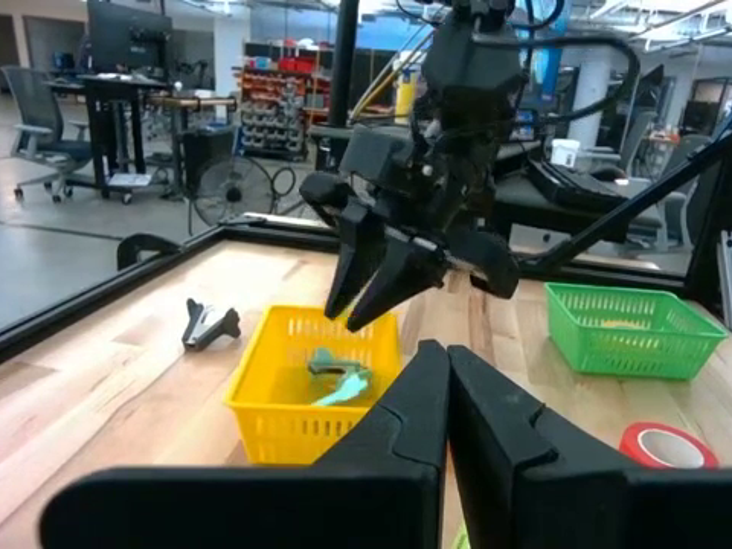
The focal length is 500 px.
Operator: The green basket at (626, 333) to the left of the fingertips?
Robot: Nope.
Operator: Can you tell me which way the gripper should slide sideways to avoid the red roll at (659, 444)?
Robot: Left.
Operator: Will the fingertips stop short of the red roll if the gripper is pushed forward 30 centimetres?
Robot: Nope.
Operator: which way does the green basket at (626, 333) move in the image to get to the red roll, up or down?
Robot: Down.
